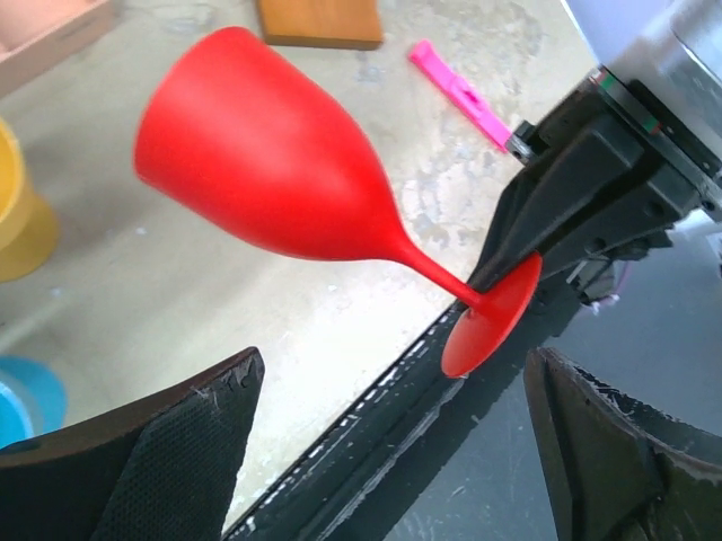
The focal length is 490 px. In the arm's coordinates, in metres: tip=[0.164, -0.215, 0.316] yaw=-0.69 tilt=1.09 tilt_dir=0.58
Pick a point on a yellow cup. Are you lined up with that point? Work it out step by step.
Yellow cup: at (1, 230)
Spot straight below the gripper: (236, 359)
Gap right in the image ≈ -0.132 m
Gap up in the image ≈ 0.057 m
Image right, in the arm's axes = (cos(yaw), sin(yaw)) = (cos(-0.69), sin(-0.69)) = (0.771, -0.637)
Image up, in the arm's axes = (-sin(yaw), cos(yaw)) = (0.637, 0.771)
Move = gap right * image right + gap up * image up = -0.132 * (0.771, -0.637) + 0.057 * (0.637, 0.771) = (-0.065, 0.128) m
New position = tip + move = (0.164, -0.215) + (-0.065, 0.128) = (0.099, -0.087) m
Distance to move = sqrt((-0.065)^2 + 0.128^2) = 0.144 m
Lined up (within 0.02 m)? 0.144 >= 0.02, so no
